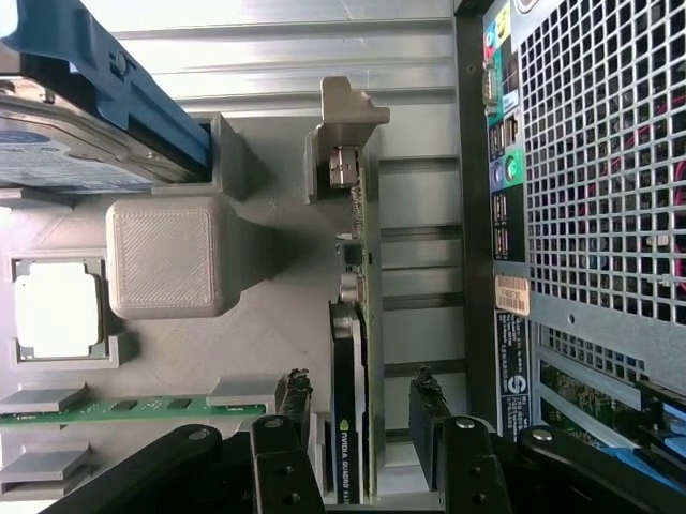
Point x=650, y=298 closer than 5.6cm to the lens?
(a) No (b) Yes

a

Is the gap between the camera and point x=155, y=474 smaller than 10cm?
(a) Yes (b) No

a

How far into the scene is point x=295, y=408, counting from the camera?
(a) 12.2cm (b) 22.0cm (c) 39.8cm (d) 6.7cm

a

Is point x=493, y=35 nearer the camera than point x=645, y=453 is?
(a) Yes (b) No

b

Quick check: how far is point x=100, y=488 from point x=645, y=453?
(a) 28.8cm (b) 13.9cm (c) 6.7cm (d) 3.3cm

b

For this image, determine the depth of point x=653, y=167.
(a) 11.6cm (b) 5.9cm

a

Where along the depth axis is point x=100, y=488, counting from the camera?
(a) 7.7cm (b) 3.8cm (c) 2.7cm (d) 5.4cm

a

